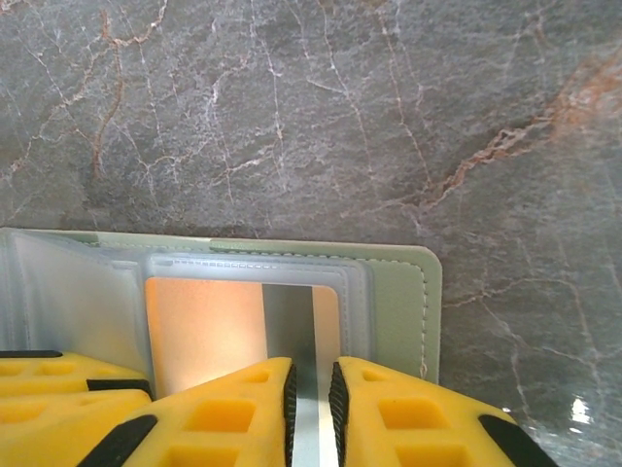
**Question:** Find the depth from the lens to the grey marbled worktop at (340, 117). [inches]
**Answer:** 3.3 inches

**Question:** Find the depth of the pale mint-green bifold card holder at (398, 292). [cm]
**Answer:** 8.6 centimeters

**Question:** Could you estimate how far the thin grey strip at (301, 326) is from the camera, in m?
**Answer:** 0.093 meters

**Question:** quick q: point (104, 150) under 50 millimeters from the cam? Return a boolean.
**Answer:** false

